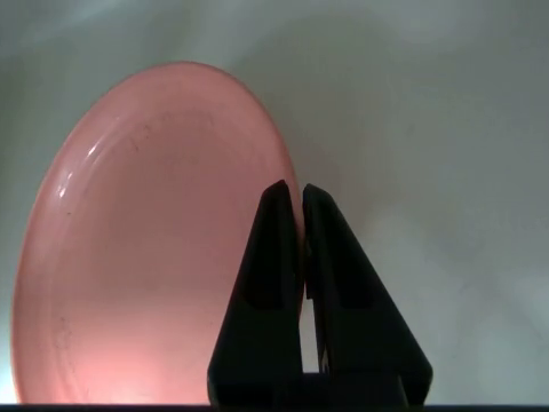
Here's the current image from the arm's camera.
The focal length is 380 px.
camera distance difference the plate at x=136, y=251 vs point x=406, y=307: 2.5 centimetres
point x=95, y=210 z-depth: 19.6 centimetres
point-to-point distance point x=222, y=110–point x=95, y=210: 9.4 centimetres
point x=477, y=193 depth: 16.0 centimetres
